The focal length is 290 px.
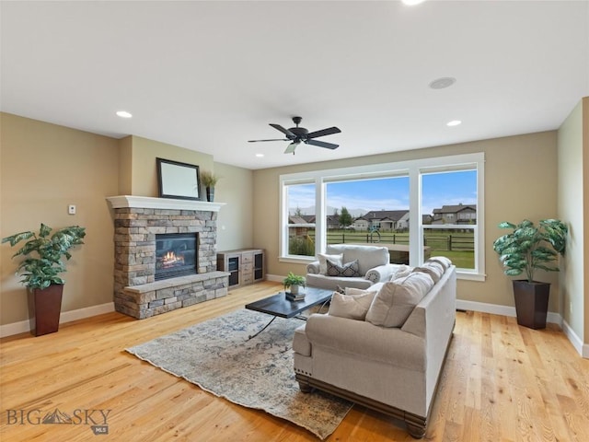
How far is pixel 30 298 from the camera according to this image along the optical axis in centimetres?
369

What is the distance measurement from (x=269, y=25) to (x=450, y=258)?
4516 millimetres

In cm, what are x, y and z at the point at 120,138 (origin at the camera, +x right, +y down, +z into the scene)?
(-273, -129, 459)

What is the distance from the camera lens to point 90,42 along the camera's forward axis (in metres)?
2.13

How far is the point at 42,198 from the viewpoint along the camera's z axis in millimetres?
3832

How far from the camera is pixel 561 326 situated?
379 centimetres

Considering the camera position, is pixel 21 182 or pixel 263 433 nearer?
pixel 263 433

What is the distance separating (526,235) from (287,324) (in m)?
3.34

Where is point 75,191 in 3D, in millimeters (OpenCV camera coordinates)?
(-3092, -423, 4145)

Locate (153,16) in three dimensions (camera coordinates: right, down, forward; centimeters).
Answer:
(-90, -130, 186)

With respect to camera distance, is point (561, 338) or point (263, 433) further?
point (561, 338)

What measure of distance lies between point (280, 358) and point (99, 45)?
3069 millimetres

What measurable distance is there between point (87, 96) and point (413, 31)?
3.13 m

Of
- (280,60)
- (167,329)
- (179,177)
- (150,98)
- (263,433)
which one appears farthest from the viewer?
(179,177)

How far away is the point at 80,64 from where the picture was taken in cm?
243

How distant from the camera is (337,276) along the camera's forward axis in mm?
4793

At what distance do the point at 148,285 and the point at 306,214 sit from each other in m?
3.46

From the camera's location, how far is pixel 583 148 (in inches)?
120

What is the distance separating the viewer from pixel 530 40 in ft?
6.78

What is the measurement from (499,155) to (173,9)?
15.2 feet

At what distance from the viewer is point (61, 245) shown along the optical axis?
3609 millimetres

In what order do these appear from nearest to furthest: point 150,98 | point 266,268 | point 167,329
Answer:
point 150,98 < point 167,329 < point 266,268
